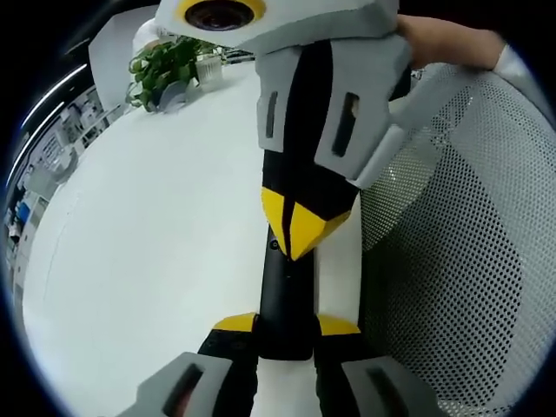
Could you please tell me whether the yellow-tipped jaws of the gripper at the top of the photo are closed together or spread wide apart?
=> Closed together, or nearly so
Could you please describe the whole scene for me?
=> A wide-angle view looks out over a white tabletop, with yellow-tipped gripper fingers at the bottom edge and another grey, black and yellow gripper reaching in from the top. A slender black object lies between them, next to a grey mesh surface on the right. A green plant stands towards the back, a person's arm shows at the upper right, and a room with cluttered shelves or benches is visible on the left.
I want to know how far the surface at (250, 273) is from the camera.
=> 14.6 centimeters
Which would the camera see as farther away: the wide white table at (148, 244) or the slim black remote at (287, 291)?
=> The wide white table
is the surface at (208, 162) further away than 30 centimeters from cam
Reply YES or NO.
=> NO
The wide white table at (148, 244) to the slim black remote at (287, 291), how far?
=> 15.5 centimeters
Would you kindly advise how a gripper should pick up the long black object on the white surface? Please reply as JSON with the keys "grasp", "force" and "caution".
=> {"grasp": "Close the jaws across its narrow sides", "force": "gentle but firm", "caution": "Avoid bumping the mesh beside it"}
